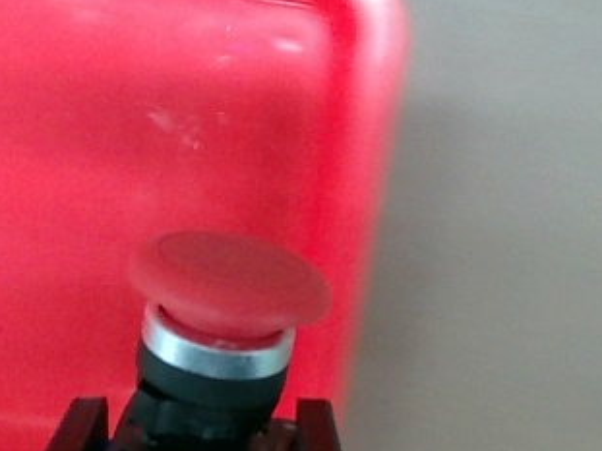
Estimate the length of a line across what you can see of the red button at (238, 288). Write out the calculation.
Actual span ≈ 3.7 cm
Opposite edges: (133, 275), (330, 300)
Apparent span = √((330 − 133)² + (300 − 275)²) = 199 px
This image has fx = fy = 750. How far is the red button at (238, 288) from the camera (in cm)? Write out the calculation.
Depth = focal length × actual span ÷ apparent span = 750 × 3.7 ÷ 199 = 13.9 cm
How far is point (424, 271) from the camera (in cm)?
30.2
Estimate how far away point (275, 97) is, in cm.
28.9
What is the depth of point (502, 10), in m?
0.28
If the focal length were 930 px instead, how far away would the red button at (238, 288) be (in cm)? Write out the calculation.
Depth = focal length × actual span ÷ apparent span = 930 × 3.7 ÷ 199 = 17.3 cm
